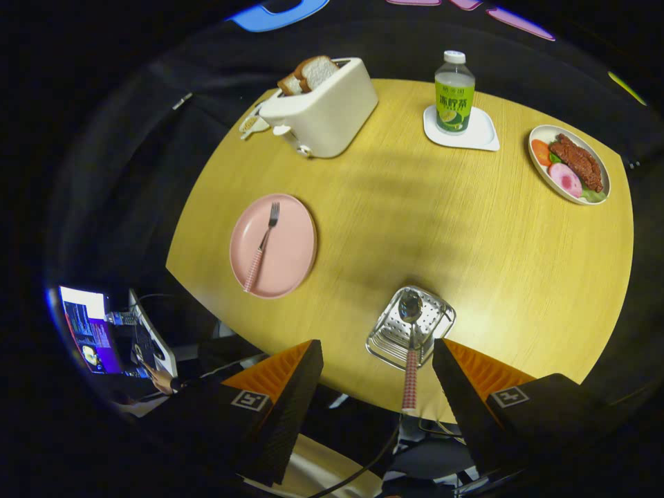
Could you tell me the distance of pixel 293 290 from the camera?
40.0 cm

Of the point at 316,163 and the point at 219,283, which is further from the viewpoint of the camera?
the point at 219,283

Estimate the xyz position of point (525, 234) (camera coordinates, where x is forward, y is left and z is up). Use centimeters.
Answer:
(25.1, -28.8, 3.1)

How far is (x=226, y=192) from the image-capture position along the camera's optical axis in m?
0.54

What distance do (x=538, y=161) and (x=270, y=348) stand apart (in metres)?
0.65

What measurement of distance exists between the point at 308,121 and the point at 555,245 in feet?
1.48

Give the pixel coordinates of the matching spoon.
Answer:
(409,345)

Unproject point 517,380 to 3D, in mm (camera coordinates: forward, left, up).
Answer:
(60, -81, -71)

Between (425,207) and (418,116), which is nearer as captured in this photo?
(425,207)

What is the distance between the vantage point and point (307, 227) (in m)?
0.40

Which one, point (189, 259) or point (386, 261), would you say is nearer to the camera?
point (386, 261)

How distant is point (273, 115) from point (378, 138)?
0.677ft

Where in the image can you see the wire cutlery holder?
(439, 319)

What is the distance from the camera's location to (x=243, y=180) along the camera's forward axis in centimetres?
51.5

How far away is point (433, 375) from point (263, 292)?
339mm

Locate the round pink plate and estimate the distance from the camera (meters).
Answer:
(294, 267), 0.398 meters

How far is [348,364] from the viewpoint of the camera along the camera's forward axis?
1.095 ft

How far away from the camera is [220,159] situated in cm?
58.8

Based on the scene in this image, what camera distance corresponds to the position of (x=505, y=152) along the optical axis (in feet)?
0.91

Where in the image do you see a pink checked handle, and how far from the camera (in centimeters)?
(254, 273), 41.4 centimeters

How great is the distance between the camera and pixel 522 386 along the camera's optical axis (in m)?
0.05
